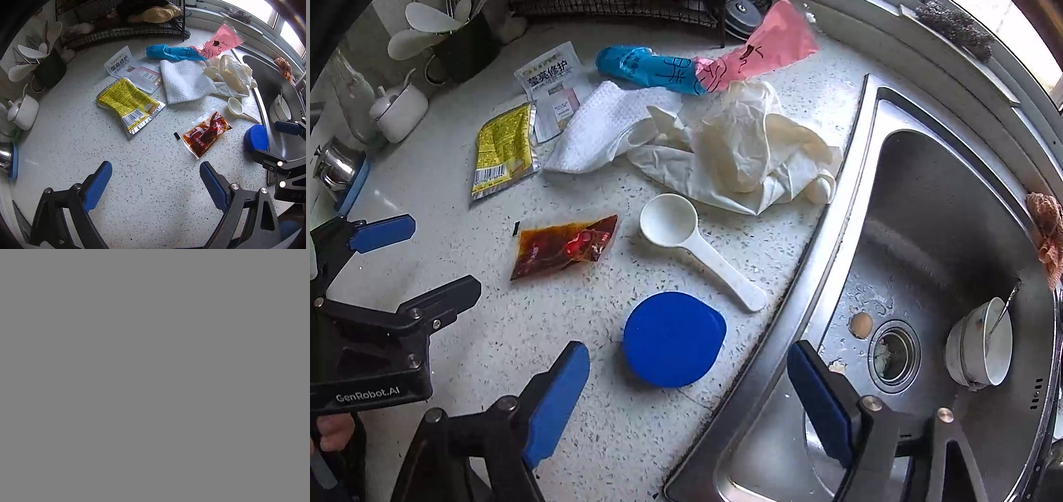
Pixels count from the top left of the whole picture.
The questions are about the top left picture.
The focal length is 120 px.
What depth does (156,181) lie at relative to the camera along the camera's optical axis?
0.420ft

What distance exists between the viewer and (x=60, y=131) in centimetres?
16.0

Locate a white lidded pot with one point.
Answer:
(23, 111)

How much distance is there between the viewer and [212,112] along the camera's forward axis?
0.156m

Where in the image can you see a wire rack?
(134, 27)

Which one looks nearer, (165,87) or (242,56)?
(165,87)

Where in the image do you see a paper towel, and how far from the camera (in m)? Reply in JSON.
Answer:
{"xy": [184, 84], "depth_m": 0.163}

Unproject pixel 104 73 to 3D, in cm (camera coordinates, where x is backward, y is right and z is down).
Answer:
(-20.0, -10.2, -11.4)

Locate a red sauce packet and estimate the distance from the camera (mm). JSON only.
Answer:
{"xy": [206, 134], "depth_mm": 140}

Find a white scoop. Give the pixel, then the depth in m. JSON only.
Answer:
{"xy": [237, 111], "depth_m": 0.145}

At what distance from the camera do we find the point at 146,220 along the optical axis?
11.0cm

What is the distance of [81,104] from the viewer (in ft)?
0.578

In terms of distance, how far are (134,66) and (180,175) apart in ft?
0.656

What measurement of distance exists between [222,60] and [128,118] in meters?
0.188

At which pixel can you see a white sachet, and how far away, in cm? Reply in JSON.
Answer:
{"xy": [132, 71], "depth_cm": 19.2}

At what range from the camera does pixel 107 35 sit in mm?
223

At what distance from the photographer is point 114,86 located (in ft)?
0.566

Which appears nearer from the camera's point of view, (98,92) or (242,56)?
(98,92)

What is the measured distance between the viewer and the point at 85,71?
0.694 feet

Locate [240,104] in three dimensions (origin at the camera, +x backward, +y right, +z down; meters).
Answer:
(-0.147, 0.138, -0.040)

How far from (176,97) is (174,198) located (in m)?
0.132

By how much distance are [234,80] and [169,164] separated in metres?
0.169

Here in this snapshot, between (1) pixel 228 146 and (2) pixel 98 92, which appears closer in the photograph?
(1) pixel 228 146
